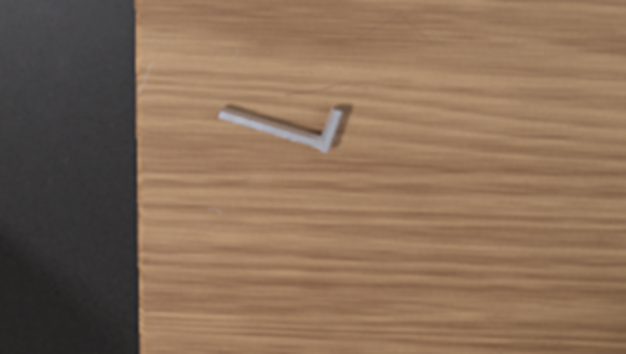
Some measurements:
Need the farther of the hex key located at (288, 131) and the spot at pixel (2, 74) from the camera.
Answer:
The spot at pixel (2, 74).
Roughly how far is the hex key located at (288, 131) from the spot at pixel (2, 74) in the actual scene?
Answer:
73.9 centimeters.
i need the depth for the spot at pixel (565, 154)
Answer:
36.0 centimeters.
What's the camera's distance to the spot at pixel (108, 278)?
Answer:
111.3 centimeters.
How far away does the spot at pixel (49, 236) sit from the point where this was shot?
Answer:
109.5 centimeters.
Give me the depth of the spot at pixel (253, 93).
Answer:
35.0 centimeters.
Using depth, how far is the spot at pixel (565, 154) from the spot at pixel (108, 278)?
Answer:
80.7 centimeters.
